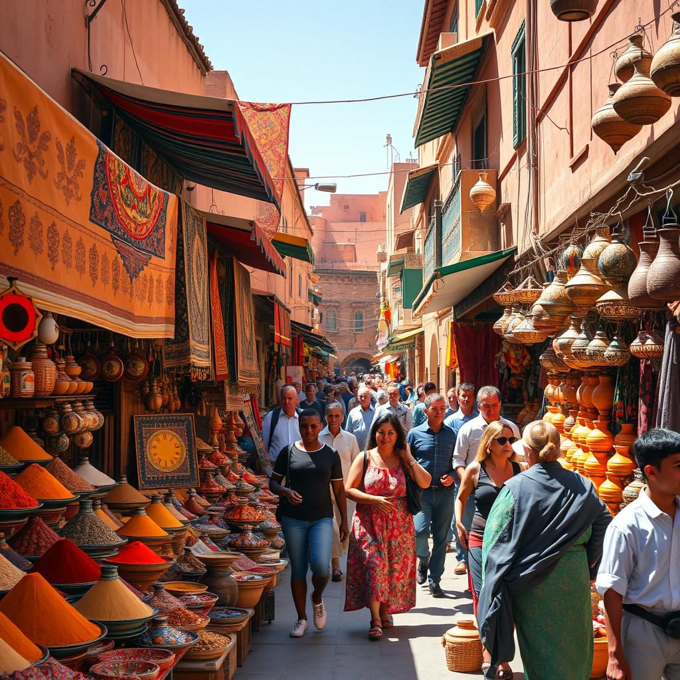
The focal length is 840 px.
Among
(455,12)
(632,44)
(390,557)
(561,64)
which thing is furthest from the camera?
(455,12)

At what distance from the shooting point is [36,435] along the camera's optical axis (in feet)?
15.6

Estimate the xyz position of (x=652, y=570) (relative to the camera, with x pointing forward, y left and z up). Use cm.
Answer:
(318, -119, -88)

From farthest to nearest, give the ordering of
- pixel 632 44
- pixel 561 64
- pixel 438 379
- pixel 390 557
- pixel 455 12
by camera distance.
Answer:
1. pixel 438 379
2. pixel 455 12
3. pixel 561 64
4. pixel 390 557
5. pixel 632 44

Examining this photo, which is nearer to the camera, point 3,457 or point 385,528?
point 3,457

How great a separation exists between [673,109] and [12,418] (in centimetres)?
394

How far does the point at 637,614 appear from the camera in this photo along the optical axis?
10.6ft

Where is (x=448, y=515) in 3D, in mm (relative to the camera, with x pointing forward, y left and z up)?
(7262, -940, -1521)

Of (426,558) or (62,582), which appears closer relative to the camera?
(62,582)

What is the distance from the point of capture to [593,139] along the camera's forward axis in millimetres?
6246

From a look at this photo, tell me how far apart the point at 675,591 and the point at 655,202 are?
2.78 metres

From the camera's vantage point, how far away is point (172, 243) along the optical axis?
5.57 m

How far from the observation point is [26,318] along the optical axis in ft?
11.5

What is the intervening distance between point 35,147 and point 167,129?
2.05 metres

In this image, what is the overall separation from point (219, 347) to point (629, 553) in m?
4.72

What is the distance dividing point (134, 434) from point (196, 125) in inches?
103

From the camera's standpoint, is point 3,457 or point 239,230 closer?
point 3,457

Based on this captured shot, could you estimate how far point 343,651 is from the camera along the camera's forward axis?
555 centimetres

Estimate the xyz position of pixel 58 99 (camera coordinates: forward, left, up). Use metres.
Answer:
(4.94, 1.66, 1.41)

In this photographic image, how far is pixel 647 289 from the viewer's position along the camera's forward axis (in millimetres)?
4180

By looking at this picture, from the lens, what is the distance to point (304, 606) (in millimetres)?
6023

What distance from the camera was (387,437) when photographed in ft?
19.6

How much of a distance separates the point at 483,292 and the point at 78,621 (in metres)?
8.41
